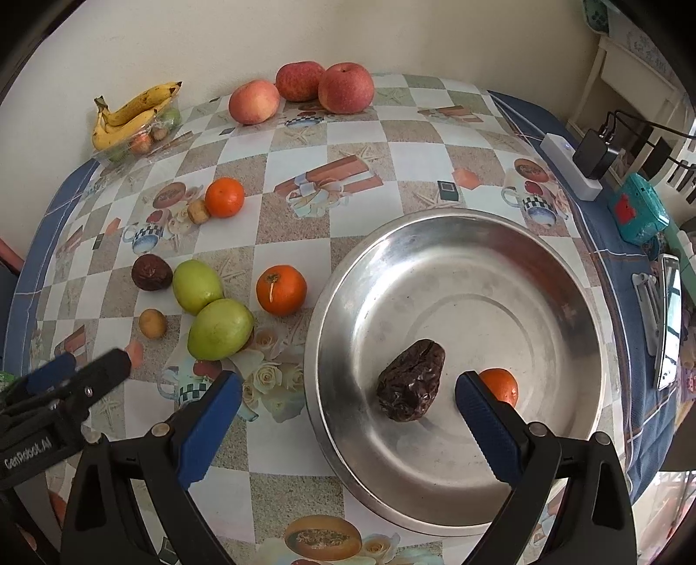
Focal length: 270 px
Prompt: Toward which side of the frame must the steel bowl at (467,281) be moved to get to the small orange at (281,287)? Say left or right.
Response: left

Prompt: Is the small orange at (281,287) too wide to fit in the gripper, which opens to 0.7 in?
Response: yes

